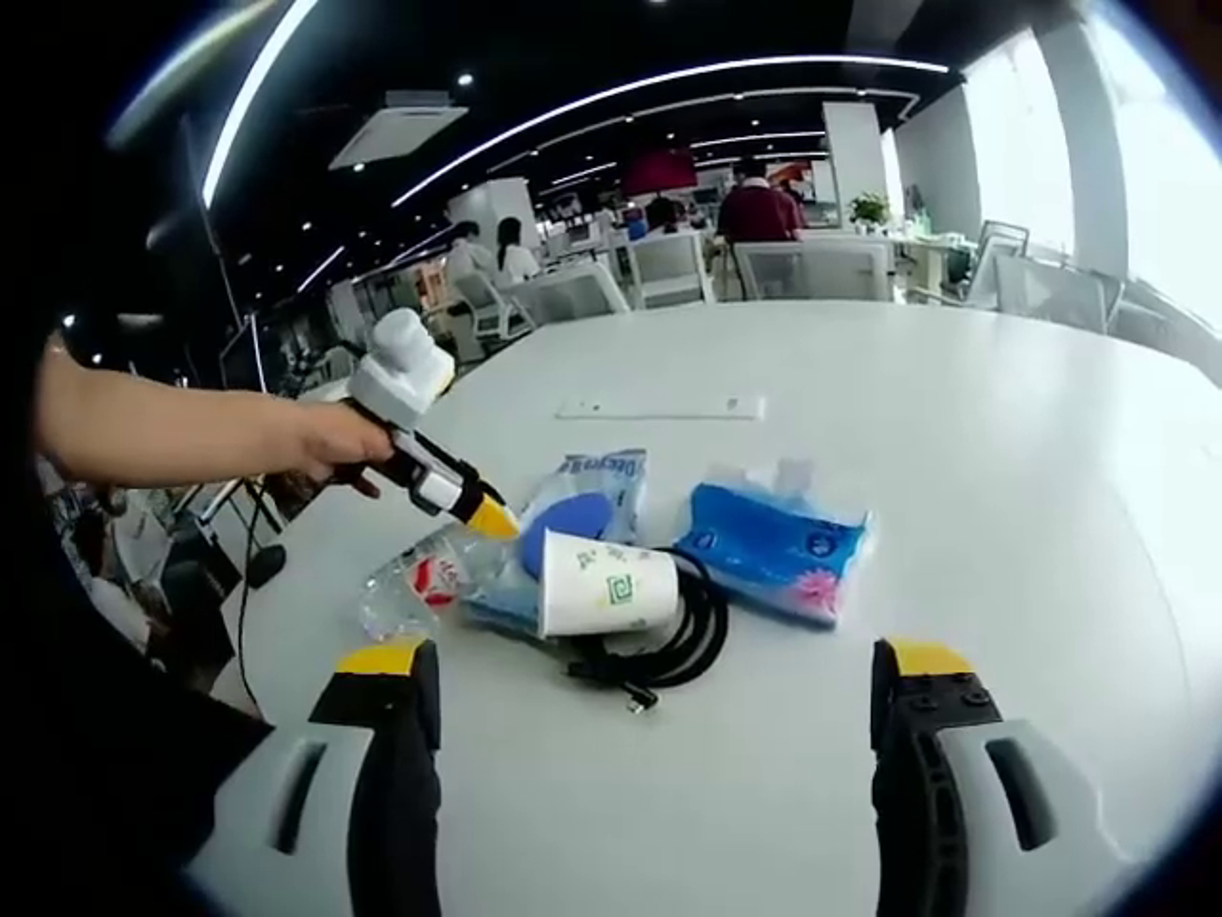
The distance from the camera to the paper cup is 243 mm.
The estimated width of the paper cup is 58 mm.
